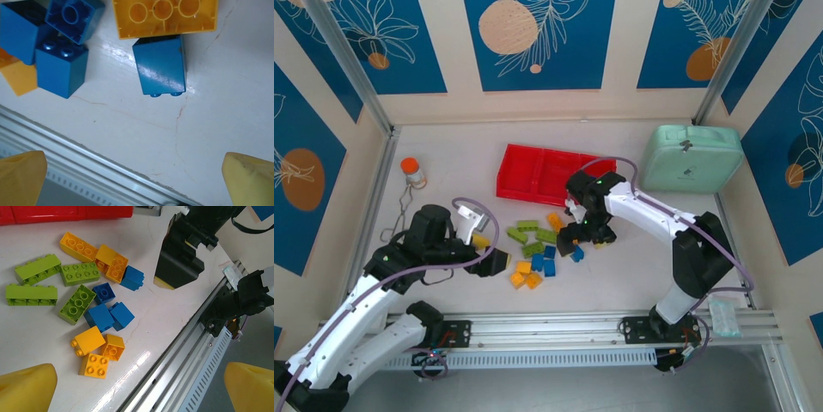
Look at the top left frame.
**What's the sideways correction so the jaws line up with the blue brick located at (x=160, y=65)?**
Right 1.8 cm.

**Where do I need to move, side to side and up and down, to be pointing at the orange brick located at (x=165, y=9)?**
Right 1.9 cm and up 7.0 cm.

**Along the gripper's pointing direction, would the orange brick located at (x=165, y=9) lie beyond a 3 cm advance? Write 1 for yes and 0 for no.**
1

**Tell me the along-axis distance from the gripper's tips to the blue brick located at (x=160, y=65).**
Roughly 4.9 cm.

